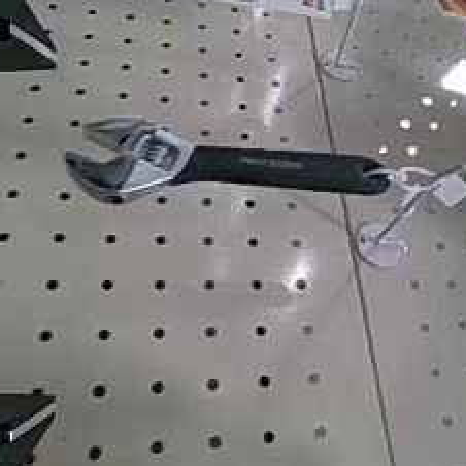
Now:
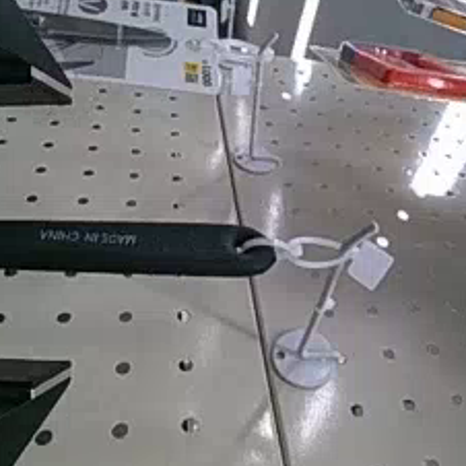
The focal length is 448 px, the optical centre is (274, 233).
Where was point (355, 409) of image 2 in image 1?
[414, 284]
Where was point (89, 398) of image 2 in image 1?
[234, 261]
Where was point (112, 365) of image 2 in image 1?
[245, 240]
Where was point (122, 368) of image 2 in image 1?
[252, 241]
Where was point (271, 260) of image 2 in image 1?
[387, 184]
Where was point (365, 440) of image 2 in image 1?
[419, 304]
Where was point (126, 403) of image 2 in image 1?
[257, 266]
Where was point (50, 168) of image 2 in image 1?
[172, 69]
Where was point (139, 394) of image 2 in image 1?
[266, 261]
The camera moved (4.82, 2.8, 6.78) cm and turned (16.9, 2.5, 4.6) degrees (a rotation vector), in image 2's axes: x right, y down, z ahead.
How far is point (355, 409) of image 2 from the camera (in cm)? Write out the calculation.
In image 1: (414, 284)
Lens distortion: small
Without the rotation = (414, 284) rotated by (-16.9, -2.5, -4.6) degrees = (412, 413)
Shift in x = 412 - 355 = 57 px
Pixels from centre = 412 - 274 = 138 px
Depth = (focal length · move right - pixels from centre · move ahead) / shift = (448 · 4.82 - 138 · 6.78) / 57 = (2159.36 - 935.64) / 57 = 1223.72 / 57 = 21.5 cm
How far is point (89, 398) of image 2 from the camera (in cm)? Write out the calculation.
In image 1: (234, 261)
Lens distortion: small
Without the rotation = (234, 261) rotated by (-16.9, -2.5, -4.6) degrees = (219, 405)
Shift in x = 219 - 89 = 130 px
Pixels from centre = 219 - 274 = -55 px
Depth = (focal length · move right - pixels from centre · move ahead) / shift = (448 · 4.82 - (-55) · 6.78) / 130 = (2159.36 - (-372.9)) / 130 = 2532.26 / 130 = 19.5 cm
